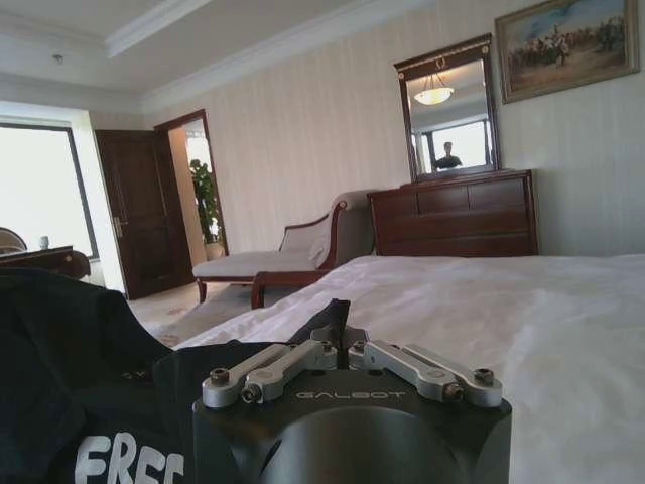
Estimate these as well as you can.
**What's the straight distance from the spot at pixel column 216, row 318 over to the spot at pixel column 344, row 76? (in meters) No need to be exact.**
2.4 meters.

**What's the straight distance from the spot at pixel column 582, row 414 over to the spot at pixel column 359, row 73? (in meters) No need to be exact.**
3.5 meters.

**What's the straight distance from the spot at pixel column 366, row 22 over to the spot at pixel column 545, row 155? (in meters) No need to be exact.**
1.8 meters.

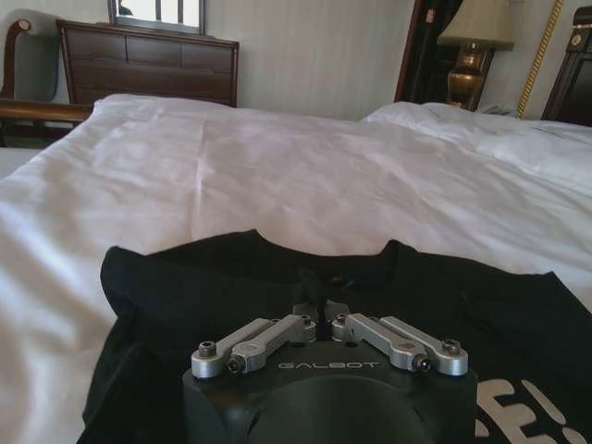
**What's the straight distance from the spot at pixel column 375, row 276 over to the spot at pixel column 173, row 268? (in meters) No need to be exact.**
0.2 meters.

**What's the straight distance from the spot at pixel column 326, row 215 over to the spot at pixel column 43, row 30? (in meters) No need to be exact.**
2.6 meters.

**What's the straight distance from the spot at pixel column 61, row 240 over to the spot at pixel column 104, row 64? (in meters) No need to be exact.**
2.6 meters.

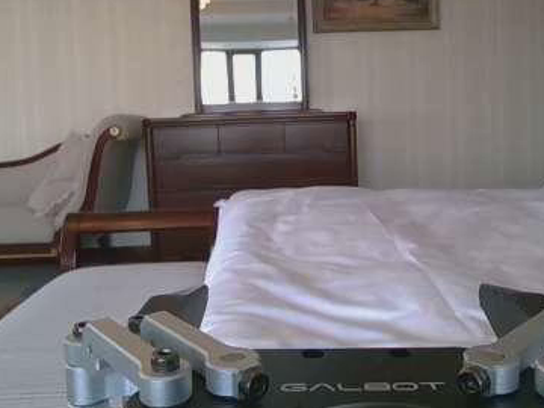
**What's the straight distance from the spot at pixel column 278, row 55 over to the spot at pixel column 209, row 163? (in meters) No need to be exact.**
0.9 meters.

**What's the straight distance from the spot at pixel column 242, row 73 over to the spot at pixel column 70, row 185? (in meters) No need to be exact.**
1.2 meters.

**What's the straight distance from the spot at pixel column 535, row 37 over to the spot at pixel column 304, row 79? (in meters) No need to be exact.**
1.5 meters.

